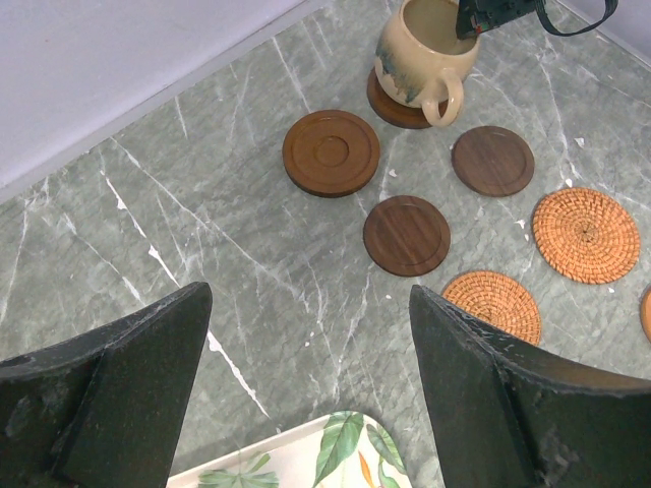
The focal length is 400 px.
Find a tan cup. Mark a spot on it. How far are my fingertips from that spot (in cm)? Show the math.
Where the fingertips would meet: at (327, 297), depth ≈ 14.9 cm
Tan cup: at (423, 63), depth ≈ 38.0 cm
Ahead = object depth - fingertip depth = 38.0 - 14.9 = 23.1 cm
Right of the fingertips ≈ 9.4 cm
Down from the fingertips ≈ -19.4 cm
Straight-line distance = √(ahead² + right² + down²) = √(23.1² + 9.4² + (-19.4)²) = 31.6 cm
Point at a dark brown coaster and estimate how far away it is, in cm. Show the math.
Pixel: (405, 229)
Edges: (363, 235), (450, 235)
Size in the image = 450 - 363 = 87 px
Physical size ≈ 9.0 cm
Distance from the camera = focal length · physical size / size in the image = 400 · 9.0 / 87 = 41.4 cm
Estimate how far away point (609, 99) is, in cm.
47.2
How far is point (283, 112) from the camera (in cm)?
48.0
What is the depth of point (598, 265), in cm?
40.0
